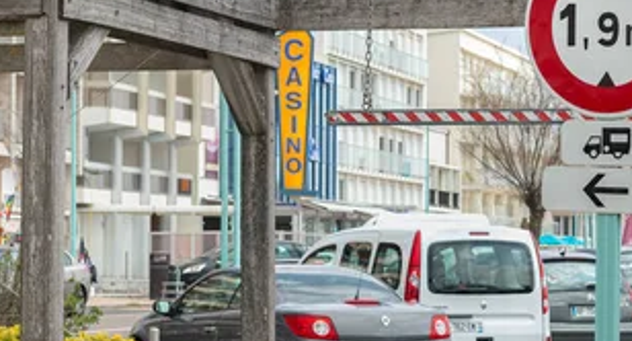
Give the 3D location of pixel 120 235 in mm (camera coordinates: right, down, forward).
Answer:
(-6702, 2215, 66223)

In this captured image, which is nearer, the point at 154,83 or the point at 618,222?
the point at 618,222

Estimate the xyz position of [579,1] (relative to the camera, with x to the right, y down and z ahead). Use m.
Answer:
(0.85, -0.55, 6.17)

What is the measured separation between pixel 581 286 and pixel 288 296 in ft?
20.7

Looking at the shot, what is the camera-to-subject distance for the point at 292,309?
16620 millimetres

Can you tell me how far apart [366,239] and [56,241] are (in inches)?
430

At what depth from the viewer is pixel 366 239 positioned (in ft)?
68.8

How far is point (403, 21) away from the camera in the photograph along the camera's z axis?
1164 cm

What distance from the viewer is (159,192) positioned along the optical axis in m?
76.0

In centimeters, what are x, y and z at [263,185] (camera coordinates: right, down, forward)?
(-34, 10, 1260)

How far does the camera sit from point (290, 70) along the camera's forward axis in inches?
1685

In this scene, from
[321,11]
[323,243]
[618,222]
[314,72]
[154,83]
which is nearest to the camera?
[618,222]

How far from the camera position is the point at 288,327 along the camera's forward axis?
16.5 m

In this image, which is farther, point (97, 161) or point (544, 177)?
point (97, 161)

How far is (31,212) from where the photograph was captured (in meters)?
10.2

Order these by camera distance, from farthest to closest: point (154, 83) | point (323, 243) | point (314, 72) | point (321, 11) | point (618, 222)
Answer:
point (154, 83)
point (314, 72)
point (323, 243)
point (321, 11)
point (618, 222)

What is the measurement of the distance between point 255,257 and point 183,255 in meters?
53.1

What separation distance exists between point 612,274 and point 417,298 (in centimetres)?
1411

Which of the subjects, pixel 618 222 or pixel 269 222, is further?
pixel 269 222

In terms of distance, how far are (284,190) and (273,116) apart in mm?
31886

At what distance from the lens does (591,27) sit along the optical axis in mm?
6180

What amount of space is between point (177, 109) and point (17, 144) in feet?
41.9

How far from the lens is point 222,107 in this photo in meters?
55.4
